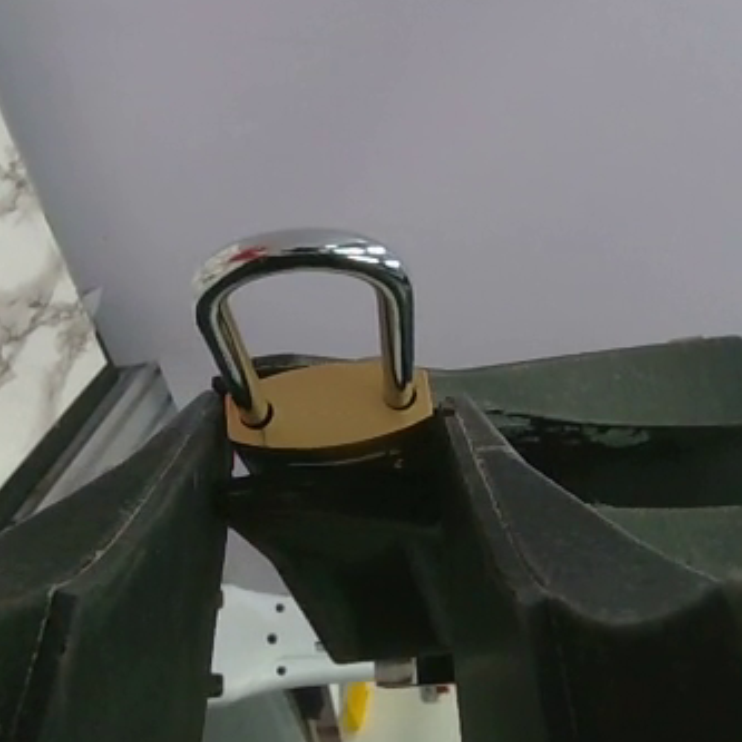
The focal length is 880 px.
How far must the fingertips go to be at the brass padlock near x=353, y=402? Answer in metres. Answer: 0.016 metres
